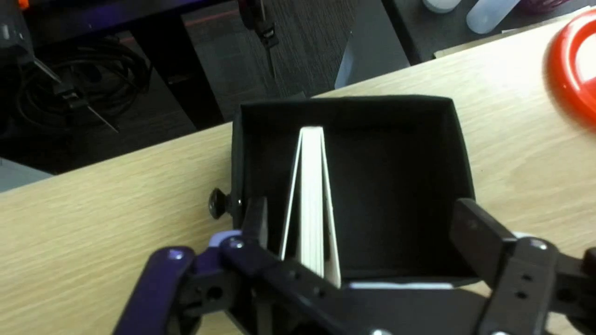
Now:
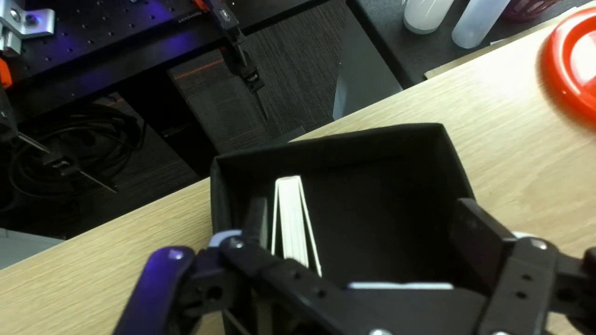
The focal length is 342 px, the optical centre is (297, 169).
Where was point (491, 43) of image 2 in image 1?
[503, 31]
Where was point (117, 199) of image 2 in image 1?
[110, 142]
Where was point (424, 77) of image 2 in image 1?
[433, 56]
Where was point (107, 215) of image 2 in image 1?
[100, 156]
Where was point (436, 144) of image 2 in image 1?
[443, 119]
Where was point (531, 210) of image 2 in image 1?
[515, 189]
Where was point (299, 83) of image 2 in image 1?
[305, 47]
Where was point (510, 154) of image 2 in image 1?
[505, 137]
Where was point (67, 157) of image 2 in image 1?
[77, 89]
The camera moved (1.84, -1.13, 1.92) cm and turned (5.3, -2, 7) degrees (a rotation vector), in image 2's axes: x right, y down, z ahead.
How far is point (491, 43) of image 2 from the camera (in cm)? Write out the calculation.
Match in image 1: (503, 31)
Lens distortion: small
With the camera's turn undone = (503, 31) rotated by (-5.3, 2, -7) degrees = (495, 40)
Parallax in x = 495 − 491 = 4 px, too small to triangulate
Estimated depth ≈ 57.4 cm
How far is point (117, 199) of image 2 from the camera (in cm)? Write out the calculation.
Match in image 1: (110, 142)
Lens distortion: small
With the camera's turn undone = (110, 142) rotated by (-5.3, 2, -7) degrees = (125, 196)
Parallax in x = 125 − 117 = 8 px, too small to triangulate
Estimated depth ≈ 107.7 cm
